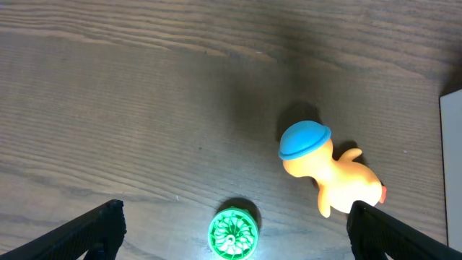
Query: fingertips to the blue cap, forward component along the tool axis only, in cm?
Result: approximately 12 cm
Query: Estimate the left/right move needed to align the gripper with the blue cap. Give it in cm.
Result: right 7 cm
